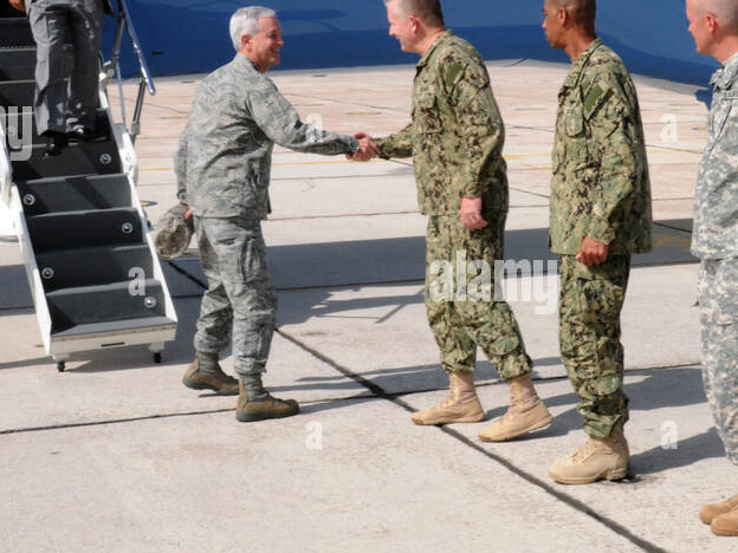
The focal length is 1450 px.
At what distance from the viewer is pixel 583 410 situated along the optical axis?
20.9ft

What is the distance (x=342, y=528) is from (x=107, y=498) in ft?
3.75

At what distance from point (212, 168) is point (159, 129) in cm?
1616

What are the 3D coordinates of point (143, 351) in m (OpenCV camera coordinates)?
(-1.41, 0.48, 9.27)

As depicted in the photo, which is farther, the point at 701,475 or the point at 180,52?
the point at 180,52

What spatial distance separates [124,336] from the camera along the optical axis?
28.6ft

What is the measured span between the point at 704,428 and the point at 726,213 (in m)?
1.96

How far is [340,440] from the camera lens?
23.5ft

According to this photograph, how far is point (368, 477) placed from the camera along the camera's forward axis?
655 centimetres

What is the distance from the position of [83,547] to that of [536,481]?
1.98 meters

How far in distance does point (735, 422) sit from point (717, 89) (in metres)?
1.33

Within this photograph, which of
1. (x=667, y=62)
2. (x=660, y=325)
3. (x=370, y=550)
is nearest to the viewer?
(x=370, y=550)

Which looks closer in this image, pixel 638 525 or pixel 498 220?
pixel 638 525

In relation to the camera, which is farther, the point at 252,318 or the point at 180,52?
the point at 180,52

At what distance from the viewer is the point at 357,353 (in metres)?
9.00

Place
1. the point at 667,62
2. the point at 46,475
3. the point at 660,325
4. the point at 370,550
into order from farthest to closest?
1. the point at 667,62
2. the point at 660,325
3. the point at 46,475
4. the point at 370,550

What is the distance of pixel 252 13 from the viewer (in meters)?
7.74

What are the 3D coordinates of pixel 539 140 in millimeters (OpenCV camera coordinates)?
(2507, -2004, 21216)

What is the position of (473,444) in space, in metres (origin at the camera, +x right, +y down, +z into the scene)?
(0.51, 0.82, 7.02)

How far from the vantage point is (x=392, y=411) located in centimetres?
764

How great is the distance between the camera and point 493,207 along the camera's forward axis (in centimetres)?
703

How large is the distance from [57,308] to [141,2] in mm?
2609

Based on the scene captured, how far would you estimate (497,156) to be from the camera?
6.95 m
